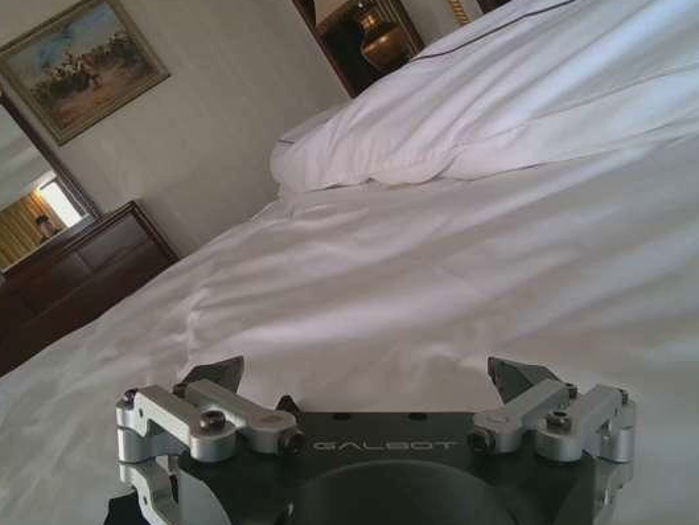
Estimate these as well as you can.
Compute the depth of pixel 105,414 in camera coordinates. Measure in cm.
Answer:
62
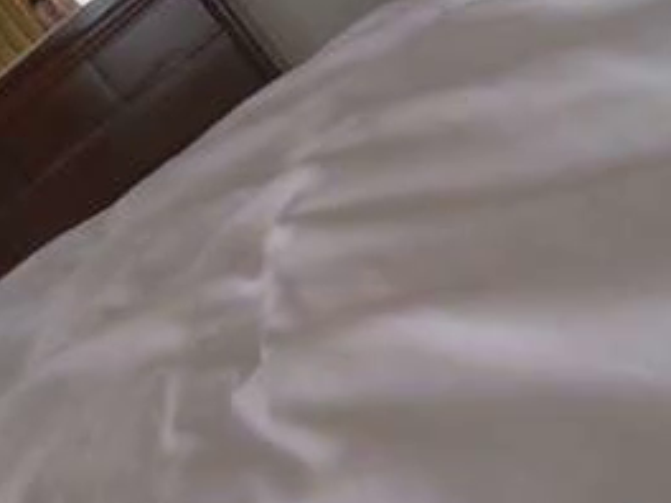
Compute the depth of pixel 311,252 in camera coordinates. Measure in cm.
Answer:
54
